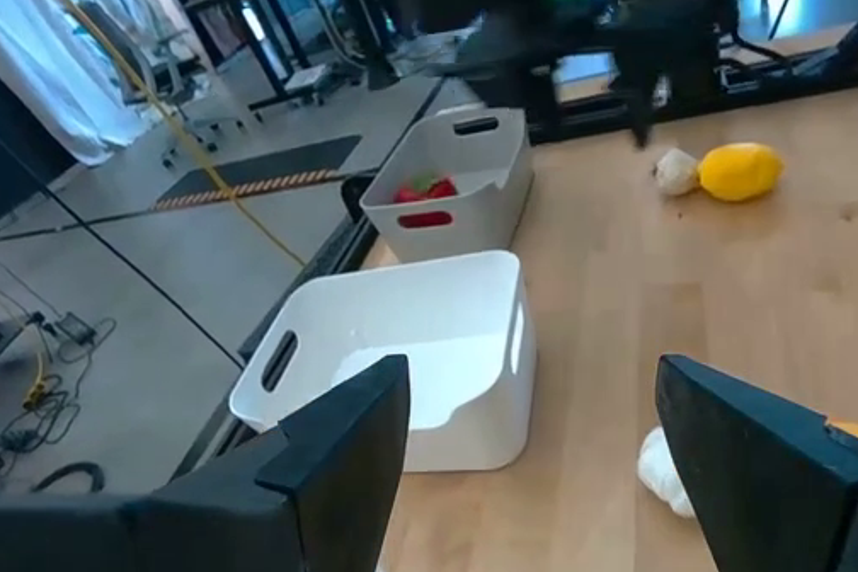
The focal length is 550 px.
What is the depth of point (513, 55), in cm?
31.6
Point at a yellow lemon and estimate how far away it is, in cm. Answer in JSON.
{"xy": [741, 167], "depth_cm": 46.7}
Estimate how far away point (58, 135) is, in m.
4.09
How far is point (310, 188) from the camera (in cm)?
301.4
